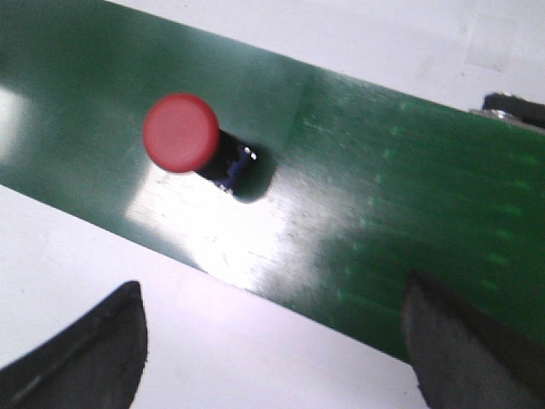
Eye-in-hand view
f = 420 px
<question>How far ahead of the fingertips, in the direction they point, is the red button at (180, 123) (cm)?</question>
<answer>8.4 cm.</answer>
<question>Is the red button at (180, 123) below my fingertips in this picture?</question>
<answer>No.</answer>
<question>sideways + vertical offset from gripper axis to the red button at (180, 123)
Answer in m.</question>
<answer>Left by 0.042 m, then up by 0.035 m.</answer>
